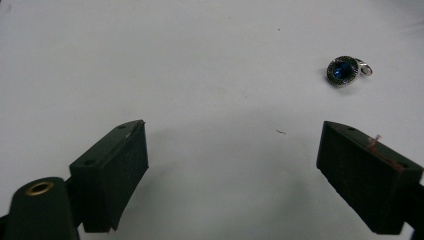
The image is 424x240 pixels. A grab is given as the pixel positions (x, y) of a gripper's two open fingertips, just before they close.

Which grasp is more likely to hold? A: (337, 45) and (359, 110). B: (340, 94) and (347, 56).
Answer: A

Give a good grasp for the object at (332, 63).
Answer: [[314, 52], [379, 93]]

